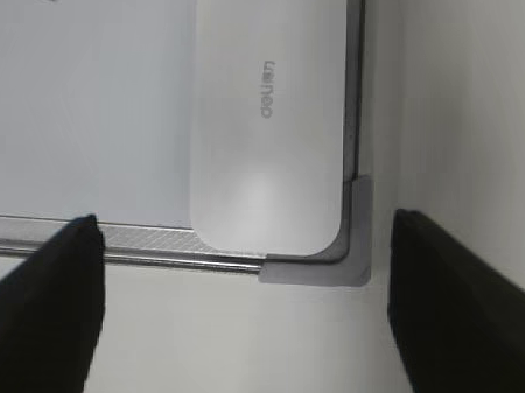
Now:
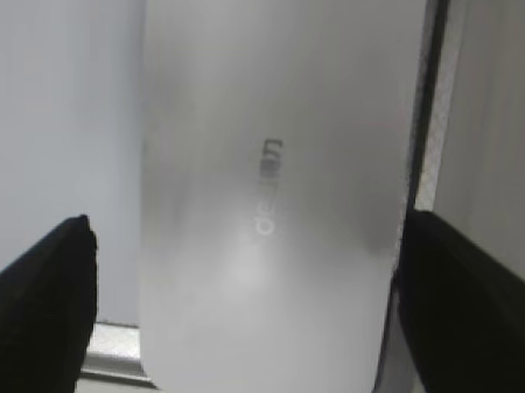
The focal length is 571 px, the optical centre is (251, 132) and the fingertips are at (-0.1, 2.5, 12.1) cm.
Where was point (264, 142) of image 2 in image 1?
[264, 63]
